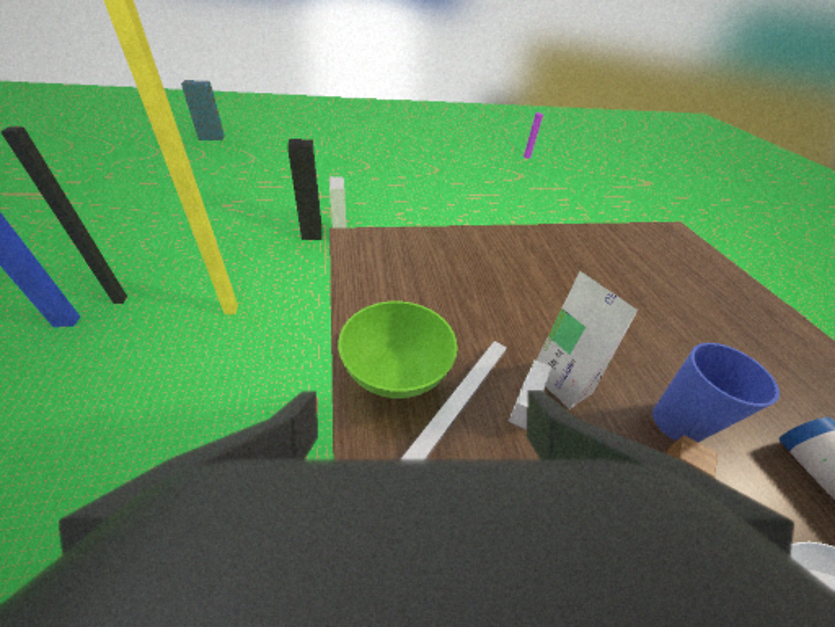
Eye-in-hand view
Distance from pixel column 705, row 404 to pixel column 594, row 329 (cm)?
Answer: About 13.5 cm
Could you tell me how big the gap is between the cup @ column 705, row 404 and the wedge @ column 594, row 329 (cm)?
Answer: About 7.0 cm
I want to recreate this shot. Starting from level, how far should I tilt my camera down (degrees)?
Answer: About 44 deg
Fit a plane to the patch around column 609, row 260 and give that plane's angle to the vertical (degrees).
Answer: About 90 deg
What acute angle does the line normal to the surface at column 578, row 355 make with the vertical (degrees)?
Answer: About 90 deg
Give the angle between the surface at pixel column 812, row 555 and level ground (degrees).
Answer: About 42 deg
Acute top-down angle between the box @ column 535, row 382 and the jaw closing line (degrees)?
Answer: About 62 deg
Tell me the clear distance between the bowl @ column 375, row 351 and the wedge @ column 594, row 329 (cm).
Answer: About 10.6 cm
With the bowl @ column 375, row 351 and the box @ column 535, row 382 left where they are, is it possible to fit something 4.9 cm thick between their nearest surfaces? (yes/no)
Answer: Yes
